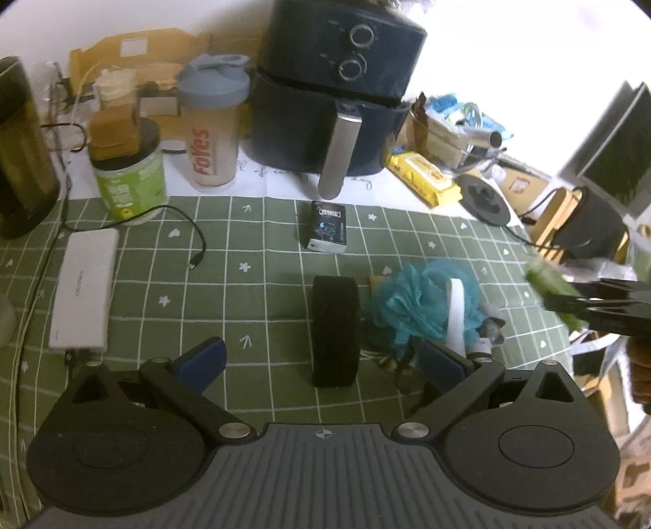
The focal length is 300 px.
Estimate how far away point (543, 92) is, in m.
0.658
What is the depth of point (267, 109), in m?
0.392
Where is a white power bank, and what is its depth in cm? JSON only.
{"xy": [84, 289], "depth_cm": 27.0}
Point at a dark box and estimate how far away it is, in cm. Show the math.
Location: (326, 228)
Edges: (310, 225), (345, 229)
Apparent span = sqrt((345 - 310)^2 + (229 - 225)^2) = 35 px
Physical span: about 4.8 cm
Depth = focal length * physical span / apparent span = 300 * 4.8 / 35 = 41.1 cm
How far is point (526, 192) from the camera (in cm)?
100.8
